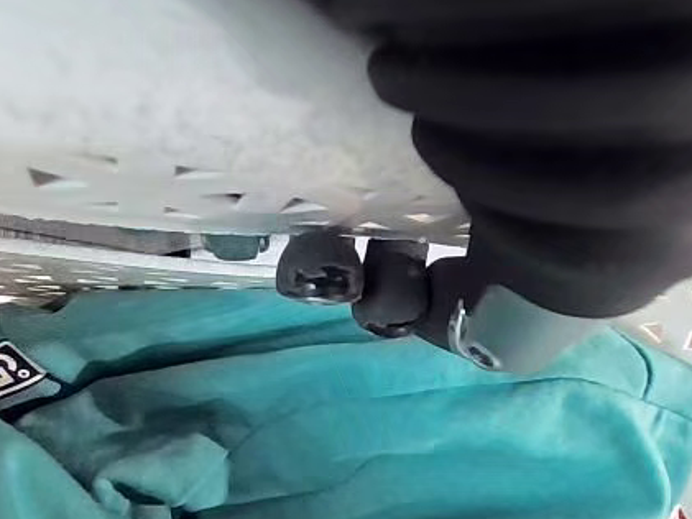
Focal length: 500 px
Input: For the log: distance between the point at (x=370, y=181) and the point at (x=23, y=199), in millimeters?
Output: 64 mm
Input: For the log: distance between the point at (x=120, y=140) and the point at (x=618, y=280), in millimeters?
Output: 78 mm
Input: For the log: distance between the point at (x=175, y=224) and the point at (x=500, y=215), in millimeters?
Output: 68 mm
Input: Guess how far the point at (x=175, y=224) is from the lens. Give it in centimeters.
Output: 10.6 cm
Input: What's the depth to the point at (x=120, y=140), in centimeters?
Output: 7.1 cm
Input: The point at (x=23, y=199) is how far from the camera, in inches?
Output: 3.5 in
